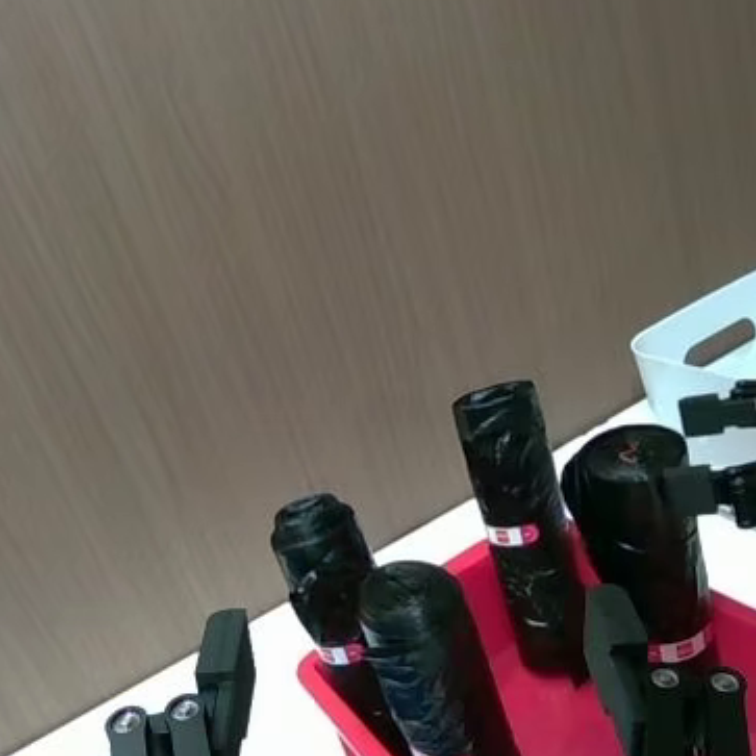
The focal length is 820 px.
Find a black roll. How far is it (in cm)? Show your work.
Pixel: (425, 648)
Edges: (389, 704), (488, 667)
Apparent span = √((488 - 389)² + (704 - 667)²) = 106 px
Actual span ≈ 4.1 cm
Depth = focal length × actual span / apparent span = 820 × 4.1 / 106 = 31.7 cm
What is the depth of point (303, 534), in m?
0.38
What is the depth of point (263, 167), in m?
0.55
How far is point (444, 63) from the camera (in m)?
0.59
